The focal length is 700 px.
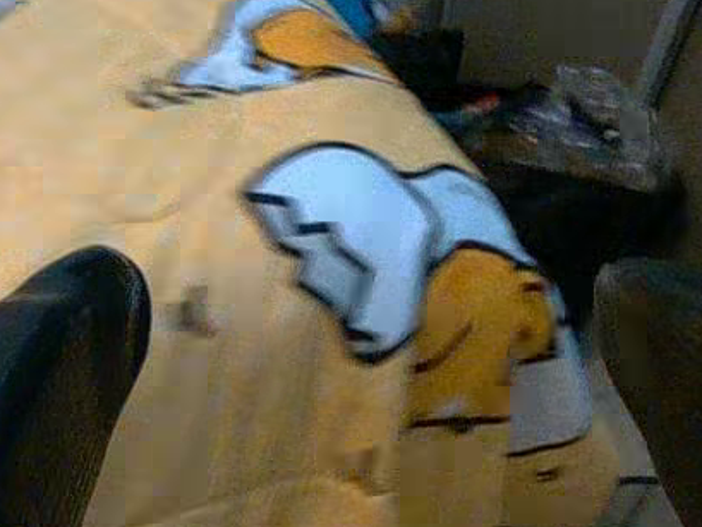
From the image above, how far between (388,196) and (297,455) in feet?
0.443

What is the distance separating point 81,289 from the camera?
0.083 metres

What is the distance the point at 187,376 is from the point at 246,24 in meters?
0.266

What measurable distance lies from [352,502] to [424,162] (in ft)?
0.597

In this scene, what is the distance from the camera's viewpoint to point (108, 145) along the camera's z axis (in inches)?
13.52

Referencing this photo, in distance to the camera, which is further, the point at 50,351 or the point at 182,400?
the point at 182,400

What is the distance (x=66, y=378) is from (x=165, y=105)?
0.326m

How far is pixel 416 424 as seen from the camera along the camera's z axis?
37.0cm

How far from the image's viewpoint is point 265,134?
0.367m

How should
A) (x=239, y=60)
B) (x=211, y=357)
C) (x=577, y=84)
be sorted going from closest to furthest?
(x=211, y=357) → (x=239, y=60) → (x=577, y=84)

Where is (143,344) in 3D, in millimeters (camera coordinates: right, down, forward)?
(-32, 12, 107)

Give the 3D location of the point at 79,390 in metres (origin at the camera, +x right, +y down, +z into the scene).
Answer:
(-0.031, 0.014, 0.078)

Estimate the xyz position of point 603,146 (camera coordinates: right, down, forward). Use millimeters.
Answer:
(348, -162, 969)

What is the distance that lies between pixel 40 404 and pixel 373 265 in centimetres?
27.0

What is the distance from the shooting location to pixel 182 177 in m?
0.335

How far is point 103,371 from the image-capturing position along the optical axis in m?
0.088

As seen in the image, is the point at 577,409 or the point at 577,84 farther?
the point at 577,84

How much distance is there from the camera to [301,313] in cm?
31.6

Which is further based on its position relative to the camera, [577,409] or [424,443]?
[577,409]

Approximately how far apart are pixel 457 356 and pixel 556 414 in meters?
0.117

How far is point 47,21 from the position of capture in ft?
1.422

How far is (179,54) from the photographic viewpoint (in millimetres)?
421

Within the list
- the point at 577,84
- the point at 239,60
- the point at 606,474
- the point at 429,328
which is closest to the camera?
the point at 429,328
